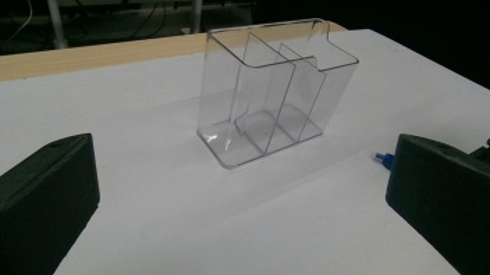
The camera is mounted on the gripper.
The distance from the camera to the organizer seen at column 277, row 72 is 213mm.
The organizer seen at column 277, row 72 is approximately 132mm in width.
